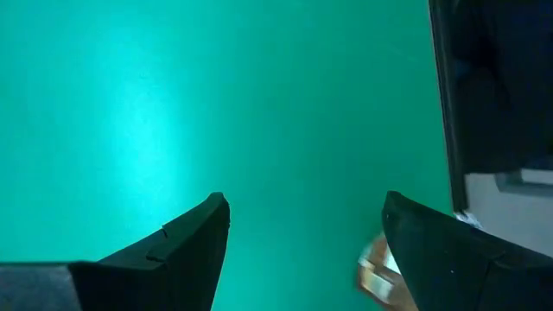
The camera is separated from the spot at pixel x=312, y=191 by 0.29m.
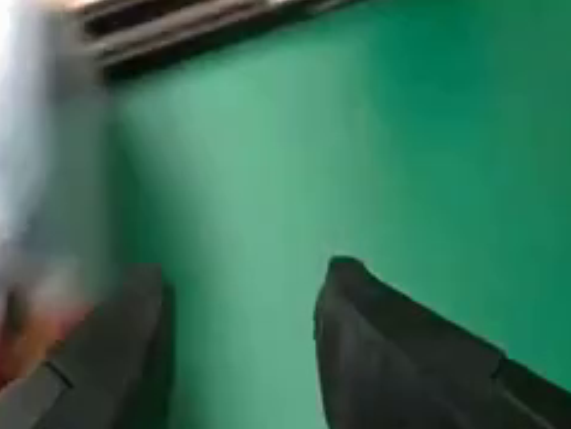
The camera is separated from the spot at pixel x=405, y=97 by 0.38m.
